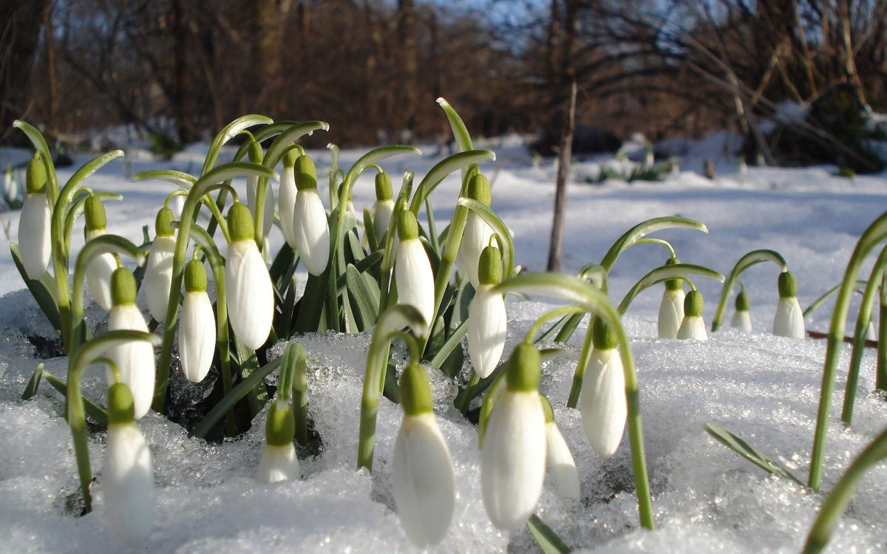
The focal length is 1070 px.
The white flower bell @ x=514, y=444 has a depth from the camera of 6.2 inches.
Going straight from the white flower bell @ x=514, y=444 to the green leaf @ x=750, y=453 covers 2.3 inches.
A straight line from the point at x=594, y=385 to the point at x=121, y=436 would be 3.1 inches long.
